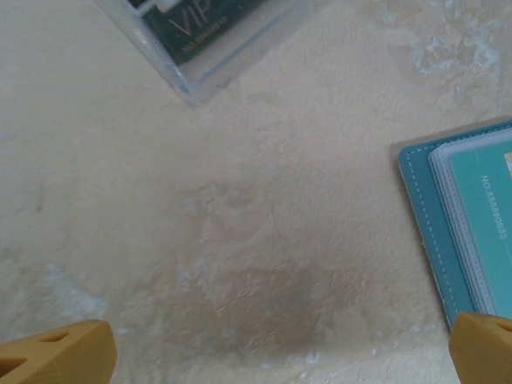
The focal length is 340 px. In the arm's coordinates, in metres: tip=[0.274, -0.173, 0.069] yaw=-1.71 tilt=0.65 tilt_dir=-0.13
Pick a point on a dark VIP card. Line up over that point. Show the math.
Dark VIP card: at (201, 26)
Where the gripper would land: (278, 310)
Gap right in the picture ≈ -0.036 m
Gap up in the picture ≈ 0.124 m
Picture right, in the arm's axes = (cos(yaw), sin(yaw)) = (cos(-1.71), sin(-1.71)) = (-0.139, -0.990)
Picture up, in the arm's axes = (-sin(yaw), cos(yaw)) = (0.990, -0.139)
Move = gap right × picture right + gap up × picture up = -0.036 × (-0.139, -0.990) + 0.124 × (0.990, -0.139) = (0.128, 0.018) m
Target = tip + move = (0.274, -0.173) + (0.128, 0.018) = (0.402, -0.155) m
Length of the move = √(0.128² + 0.018²) = 0.129 m
Lined up to begin with (within 0.02 m)? 0.129 ≥ 0.02, so no
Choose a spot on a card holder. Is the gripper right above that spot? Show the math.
Card holder: at (419, 209)
Where the gripper would land: (278, 310)
Gap right in the picture ≈ 0.061 m
Gap up in the picture ≈ 0.044 m
Picture right, in the arm's axes = (cos(yaw), sin(yaw)) = (cos(-1.71), sin(-1.71)) = (-0.139, -0.990)
Picture up, in the arm's axes = (-sin(yaw), cos(yaw)) = (0.990, -0.139)
Move = gap right × picture right + gap up × picture up = 0.061 × (-0.139, -0.990) + 0.044 × (0.990, -0.139) = (0.035, -0.067) m
Target = tip + move = (0.274, -0.173) + (0.035, -0.067) = (0.309, -0.240) m
Length of the move = √(0.035² + (-0.067)²) = 0.076 m
Lined up (within 0.02 m)? 0.076 ≥ 0.02, so no
